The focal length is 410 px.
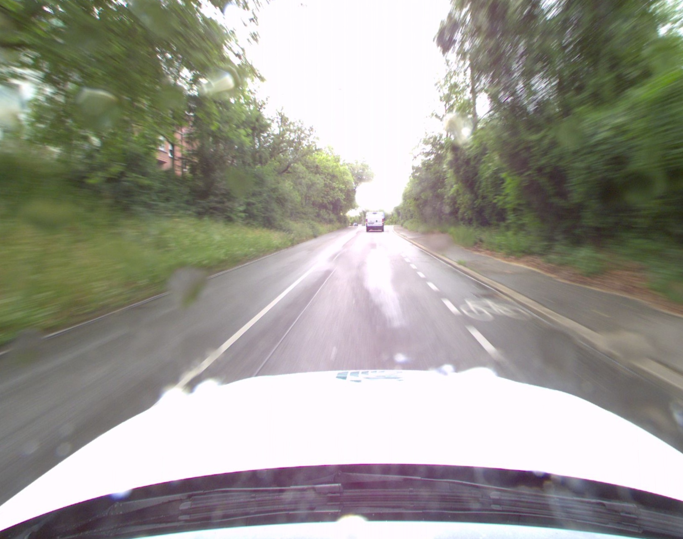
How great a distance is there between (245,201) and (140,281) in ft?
49.4

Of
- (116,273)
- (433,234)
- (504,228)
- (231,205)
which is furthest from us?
(433,234)

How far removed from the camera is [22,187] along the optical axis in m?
12.0

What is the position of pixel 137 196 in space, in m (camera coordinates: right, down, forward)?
(-8.02, -2.91, 16.42)

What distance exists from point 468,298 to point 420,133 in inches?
832

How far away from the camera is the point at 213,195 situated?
21400 mm

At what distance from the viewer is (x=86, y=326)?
773cm

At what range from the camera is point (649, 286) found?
651 centimetres

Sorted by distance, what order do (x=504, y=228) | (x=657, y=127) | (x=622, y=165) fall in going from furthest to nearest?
(x=504, y=228)
(x=622, y=165)
(x=657, y=127)

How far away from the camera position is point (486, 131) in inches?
395

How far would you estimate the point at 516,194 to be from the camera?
12.0 meters

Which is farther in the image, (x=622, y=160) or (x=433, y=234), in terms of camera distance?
(x=433, y=234)

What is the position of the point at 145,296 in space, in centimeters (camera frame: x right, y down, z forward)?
(-440, 54, 963)

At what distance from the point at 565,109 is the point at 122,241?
1194 centimetres

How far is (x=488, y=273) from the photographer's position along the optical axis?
9.95m

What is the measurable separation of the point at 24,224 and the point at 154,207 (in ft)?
22.5

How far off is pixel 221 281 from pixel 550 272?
861cm

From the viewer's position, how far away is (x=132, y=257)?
427 inches

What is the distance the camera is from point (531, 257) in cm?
1139

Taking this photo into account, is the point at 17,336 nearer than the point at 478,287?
Yes

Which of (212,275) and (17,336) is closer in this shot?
(17,336)

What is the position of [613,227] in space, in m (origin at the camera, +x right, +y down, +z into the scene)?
(6.29, -0.95, 9.04)

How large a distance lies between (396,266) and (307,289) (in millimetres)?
4455
